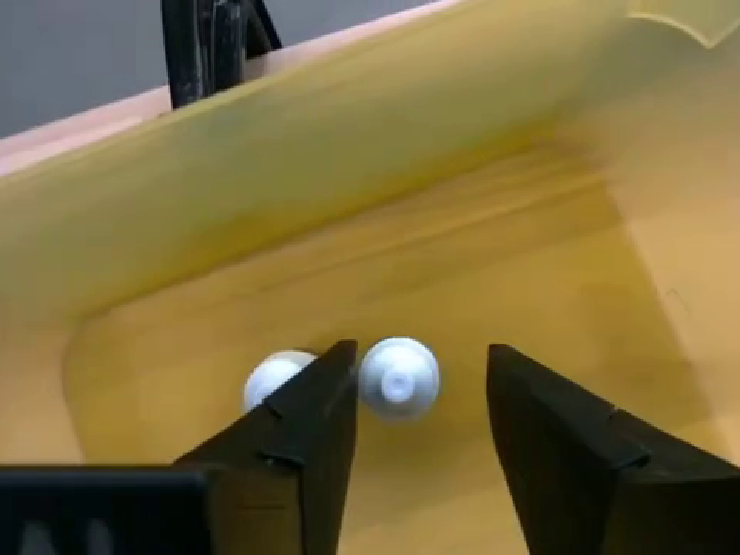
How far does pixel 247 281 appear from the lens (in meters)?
0.146

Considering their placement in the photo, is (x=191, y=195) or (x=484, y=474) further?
(x=484, y=474)

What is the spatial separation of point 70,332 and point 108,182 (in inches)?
3.03

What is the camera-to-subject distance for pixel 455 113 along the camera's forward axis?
0.371ft

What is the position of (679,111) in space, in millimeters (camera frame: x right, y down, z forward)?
(90, -48, 142)

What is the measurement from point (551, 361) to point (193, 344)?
101 millimetres

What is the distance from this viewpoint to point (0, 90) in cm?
16.5

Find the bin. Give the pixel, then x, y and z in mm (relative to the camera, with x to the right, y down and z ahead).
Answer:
(691, 232), at (91, -13, 137)

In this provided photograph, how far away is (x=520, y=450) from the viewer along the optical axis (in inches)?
3.45

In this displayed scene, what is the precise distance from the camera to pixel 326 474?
7.1 centimetres

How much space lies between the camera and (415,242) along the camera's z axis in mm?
143

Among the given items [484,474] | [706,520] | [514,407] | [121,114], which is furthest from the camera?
[121,114]

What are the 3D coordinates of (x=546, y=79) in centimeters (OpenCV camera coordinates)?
(4.0, -4.5, 11.3)

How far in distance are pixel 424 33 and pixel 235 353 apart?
98 mm

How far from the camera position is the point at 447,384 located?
13.7cm

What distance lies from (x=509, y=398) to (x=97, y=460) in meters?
0.118

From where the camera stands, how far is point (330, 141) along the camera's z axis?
0.105m

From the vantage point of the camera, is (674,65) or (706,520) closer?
(706,520)
